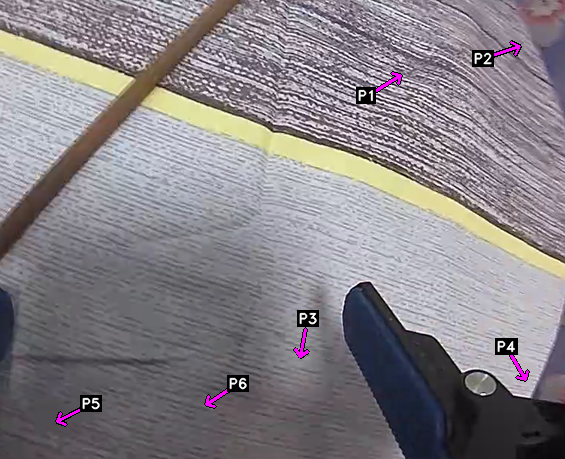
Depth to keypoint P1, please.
218 mm
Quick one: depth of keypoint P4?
181 mm
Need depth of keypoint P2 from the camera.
313 mm
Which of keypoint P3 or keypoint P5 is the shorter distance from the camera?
keypoint P5
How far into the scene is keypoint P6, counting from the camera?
120 mm
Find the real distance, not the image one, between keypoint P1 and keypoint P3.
149 mm
